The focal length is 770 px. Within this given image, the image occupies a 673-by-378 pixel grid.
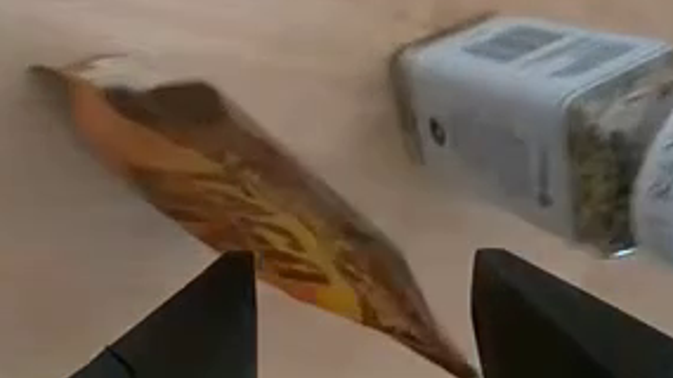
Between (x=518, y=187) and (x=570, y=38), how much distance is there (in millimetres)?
45

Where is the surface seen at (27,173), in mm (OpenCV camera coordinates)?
(-81, -4, 195)

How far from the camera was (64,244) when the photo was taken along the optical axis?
0.206m

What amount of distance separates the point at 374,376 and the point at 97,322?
10.5cm

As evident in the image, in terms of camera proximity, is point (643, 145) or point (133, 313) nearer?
point (643, 145)

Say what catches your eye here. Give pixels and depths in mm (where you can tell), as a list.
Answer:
- brown crinkled packet (230, 204)
- white-lidded jar (610, 159): 174 mm

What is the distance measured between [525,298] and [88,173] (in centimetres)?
14.7

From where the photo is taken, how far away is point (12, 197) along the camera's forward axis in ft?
0.640

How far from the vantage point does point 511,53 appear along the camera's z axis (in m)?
0.216

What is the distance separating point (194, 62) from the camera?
0.208 m

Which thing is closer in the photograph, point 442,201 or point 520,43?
point 520,43

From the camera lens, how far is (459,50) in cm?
22.9

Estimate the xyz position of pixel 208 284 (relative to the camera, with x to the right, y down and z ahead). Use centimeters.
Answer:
(-1.5, 1.1, 9.0)

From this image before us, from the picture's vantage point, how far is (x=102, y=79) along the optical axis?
18.7 cm

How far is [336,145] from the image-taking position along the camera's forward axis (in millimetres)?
239

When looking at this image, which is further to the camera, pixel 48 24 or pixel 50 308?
pixel 50 308

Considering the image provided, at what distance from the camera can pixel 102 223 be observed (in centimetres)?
21.0

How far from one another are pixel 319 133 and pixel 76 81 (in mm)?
79
